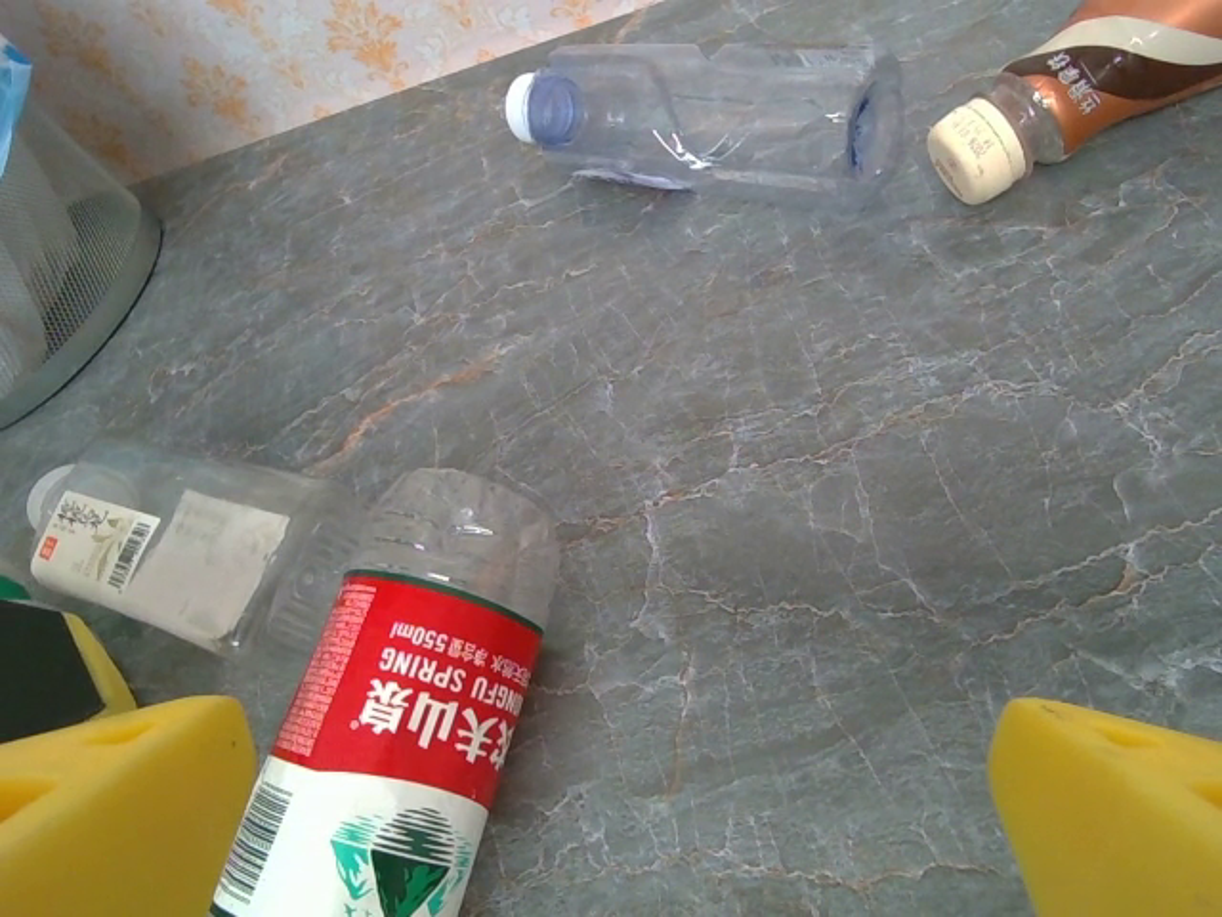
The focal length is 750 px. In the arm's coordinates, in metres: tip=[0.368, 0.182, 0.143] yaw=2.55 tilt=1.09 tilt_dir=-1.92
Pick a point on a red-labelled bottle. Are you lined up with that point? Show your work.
Red-labelled bottle: pixel (392, 765)
Spot straight below the gripper: (823, 836)
Gap right in the image: about -0.096 m
Gap up in the image: about 0.015 m
Image right, in the arm's axes = (cos(yaw), sin(yaw)) = (cos(2.55), sin(2.55)) = (-0.830, 0.558)
Image up, in the arm's axes = (-sin(yaw), cos(yaw)) = (-0.558, -0.830)
Move = gap right * image right + gap up * image up = -0.096 * (-0.830, 0.558) + 0.015 * (-0.558, -0.830) = (0.071, -0.066) m
New position = tip + move = (0.368, 0.182) + (0.071, -0.066) = (0.439, 0.116) m
Distance to move = sqrt(0.071^2 + (-0.066)^2) = 0.097 m
Lined up (within 0.02 m)? 0.097 >= 0.02, so no
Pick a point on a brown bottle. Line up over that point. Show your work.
Brown bottle: pixel (1127, 67)
Spot straight below the gripper: (823, 836)
Gap right in the image: about 0.132 m
Gap up in the image: about 0.202 m
Image right, in the arm's axes = (cos(yaw), sin(yaw)) = (cos(2.55), sin(2.55)) = (-0.830, 0.558)
Image up, in the arm's axes = (-sin(yaw), cos(yaw)) = (-0.558, -0.830)
Move = gap right * image right + gap up * image up = 0.132 * (-0.830, 0.558) + 0.202 * (-0.558, -0.830) = (-0.222, -0.094) m
New position = tip + move = (0.368, 0.182) + (-0.222, -0.094) = (0.146, 0.088) m
Distance to move = sqrt((-0.222)^2 + (-0.094)^2) = 0.241 m
Lined up to begin with (within 0.02 m)? 0.241 >= 0.02, so no
